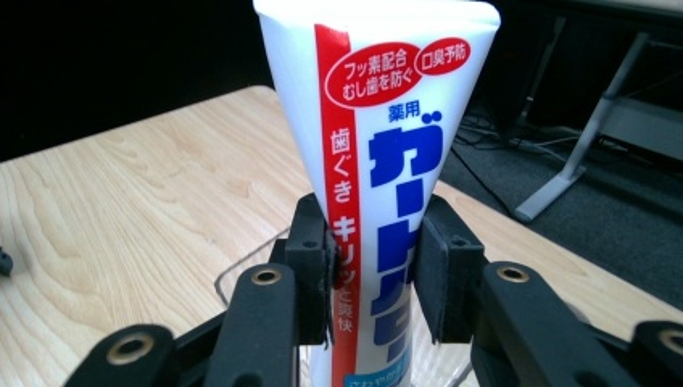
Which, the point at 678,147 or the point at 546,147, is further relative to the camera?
the point at 546,147

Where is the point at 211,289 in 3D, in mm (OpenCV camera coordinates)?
(-109, 81, 294)

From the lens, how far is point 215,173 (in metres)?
0.418

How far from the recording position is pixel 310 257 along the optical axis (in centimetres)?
7.3

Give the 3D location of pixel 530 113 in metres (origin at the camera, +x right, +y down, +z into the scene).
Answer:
(1.044, -0.437, 1.917)

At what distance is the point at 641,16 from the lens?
731mm

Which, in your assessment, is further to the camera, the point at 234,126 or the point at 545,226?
the point at 545,226

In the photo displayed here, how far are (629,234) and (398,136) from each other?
5.380ft

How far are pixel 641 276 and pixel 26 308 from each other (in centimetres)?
154.5

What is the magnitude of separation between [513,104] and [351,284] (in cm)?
178.5

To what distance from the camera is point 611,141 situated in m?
1.727

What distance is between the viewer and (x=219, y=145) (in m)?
0.462

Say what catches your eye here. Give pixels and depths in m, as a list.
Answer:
- toothpaste tube [379, 162]: 0.076 m

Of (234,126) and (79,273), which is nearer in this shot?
(79,273)

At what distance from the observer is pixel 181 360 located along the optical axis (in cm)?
6.1

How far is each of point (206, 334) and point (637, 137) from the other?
5.506 ft

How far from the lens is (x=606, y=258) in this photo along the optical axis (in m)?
1.219

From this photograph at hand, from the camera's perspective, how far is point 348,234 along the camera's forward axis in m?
0.083
